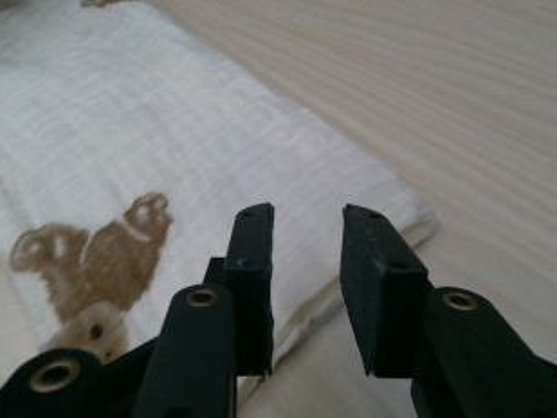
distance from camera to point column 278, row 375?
13.2 centimetres.
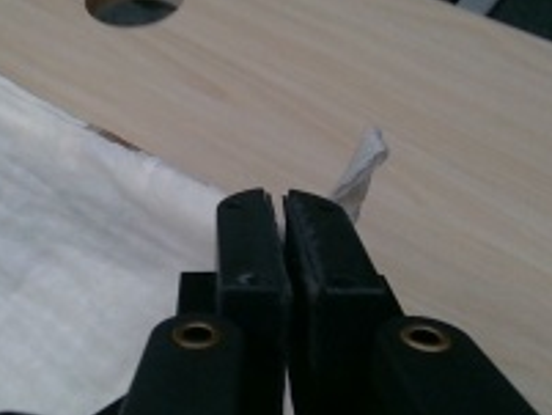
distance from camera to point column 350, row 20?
29.0 centimetres.
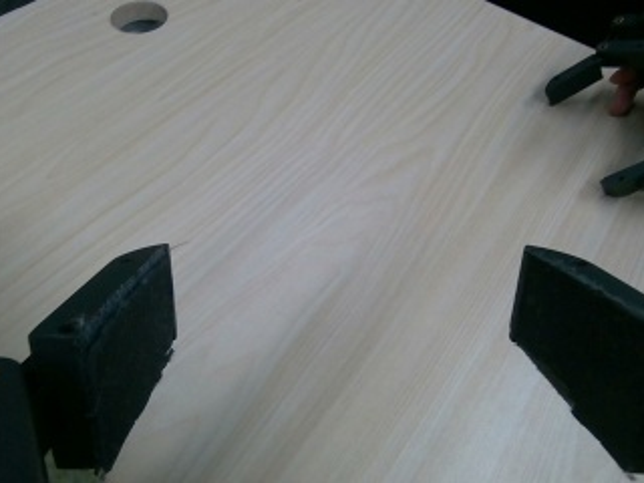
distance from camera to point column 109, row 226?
26.8 centimetres.
